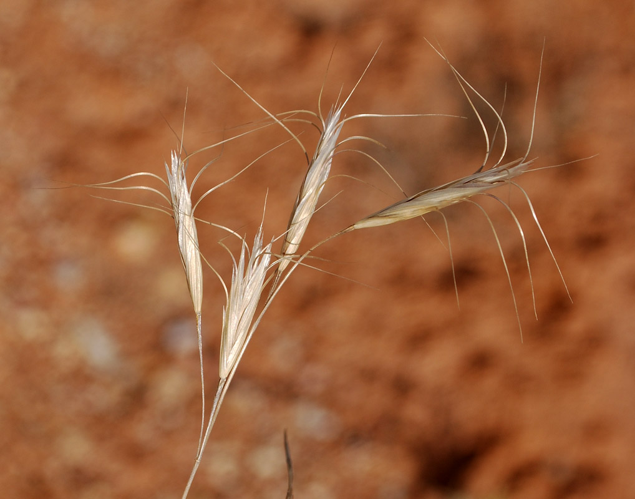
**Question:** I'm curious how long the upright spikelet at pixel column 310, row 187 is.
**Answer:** 2.1 cm

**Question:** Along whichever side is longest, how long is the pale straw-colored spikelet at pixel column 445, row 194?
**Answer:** 2.1 cm

